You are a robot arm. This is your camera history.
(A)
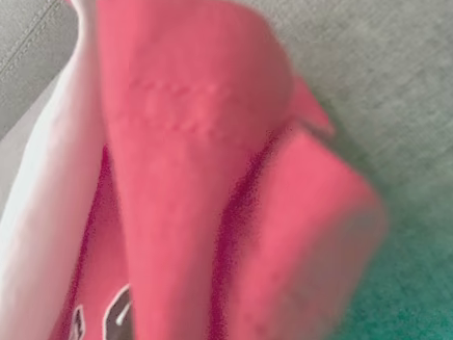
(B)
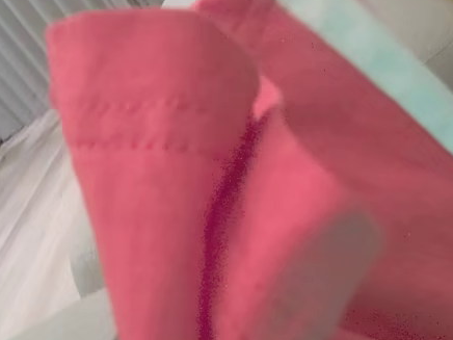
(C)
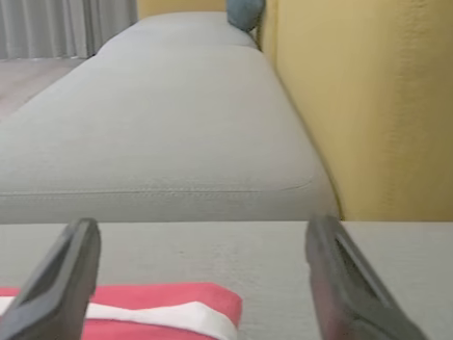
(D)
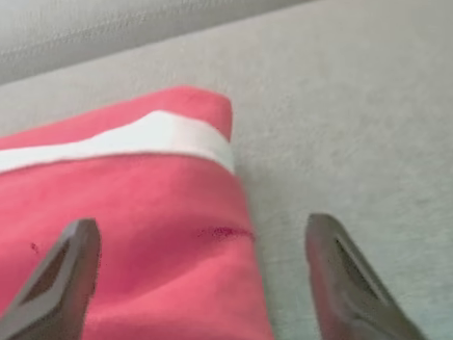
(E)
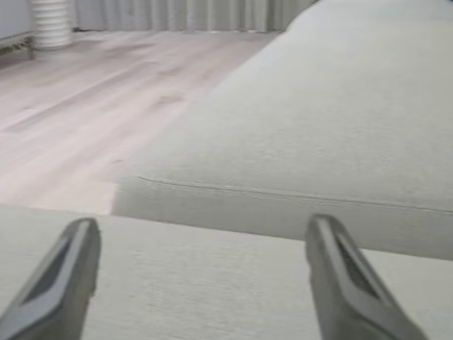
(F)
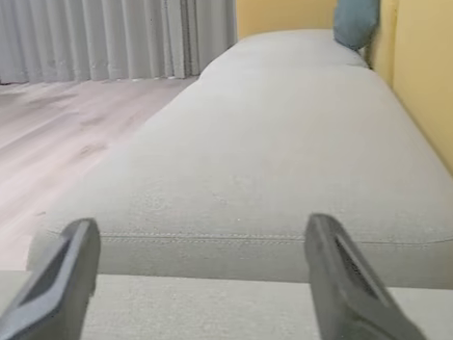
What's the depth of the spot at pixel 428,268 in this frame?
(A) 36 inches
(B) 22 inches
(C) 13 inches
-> (B)
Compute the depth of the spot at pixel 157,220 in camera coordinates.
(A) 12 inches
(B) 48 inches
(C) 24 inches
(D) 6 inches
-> (C)
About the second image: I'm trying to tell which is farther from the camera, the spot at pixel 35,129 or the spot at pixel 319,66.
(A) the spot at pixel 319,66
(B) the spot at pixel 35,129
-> (B)
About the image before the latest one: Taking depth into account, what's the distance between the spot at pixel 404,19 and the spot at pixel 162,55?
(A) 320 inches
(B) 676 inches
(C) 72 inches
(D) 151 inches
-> (C)
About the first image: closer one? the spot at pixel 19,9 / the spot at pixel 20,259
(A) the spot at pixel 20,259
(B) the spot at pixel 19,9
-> (A)
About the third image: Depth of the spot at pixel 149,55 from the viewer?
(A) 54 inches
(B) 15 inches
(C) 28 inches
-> (A)
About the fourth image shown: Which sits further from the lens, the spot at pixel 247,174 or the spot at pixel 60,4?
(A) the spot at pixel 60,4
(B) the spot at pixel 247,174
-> (A)
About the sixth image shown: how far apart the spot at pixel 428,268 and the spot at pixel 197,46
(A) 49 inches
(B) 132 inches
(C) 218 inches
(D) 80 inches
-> (B)
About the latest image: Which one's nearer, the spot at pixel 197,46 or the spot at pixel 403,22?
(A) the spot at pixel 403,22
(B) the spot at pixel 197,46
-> (A)
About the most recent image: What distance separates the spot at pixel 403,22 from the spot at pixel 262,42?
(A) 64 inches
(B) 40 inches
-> (B)
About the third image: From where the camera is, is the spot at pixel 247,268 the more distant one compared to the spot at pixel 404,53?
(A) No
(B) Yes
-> (A)
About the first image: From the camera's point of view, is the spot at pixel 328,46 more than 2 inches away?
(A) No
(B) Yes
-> (B)
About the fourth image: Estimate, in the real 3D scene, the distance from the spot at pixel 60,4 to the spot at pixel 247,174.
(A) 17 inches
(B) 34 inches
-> (A)
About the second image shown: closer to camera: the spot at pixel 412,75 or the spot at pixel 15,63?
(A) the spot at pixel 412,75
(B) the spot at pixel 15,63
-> (A)
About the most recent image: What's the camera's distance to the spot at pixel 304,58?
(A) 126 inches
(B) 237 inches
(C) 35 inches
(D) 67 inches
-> (D)
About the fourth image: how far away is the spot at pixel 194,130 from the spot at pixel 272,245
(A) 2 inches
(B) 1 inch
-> (A)
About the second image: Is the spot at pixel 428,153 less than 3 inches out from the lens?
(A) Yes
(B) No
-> (B)
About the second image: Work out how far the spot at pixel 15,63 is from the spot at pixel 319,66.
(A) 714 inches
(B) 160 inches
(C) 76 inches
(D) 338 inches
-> (B)
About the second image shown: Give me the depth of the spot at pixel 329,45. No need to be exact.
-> 5 inches
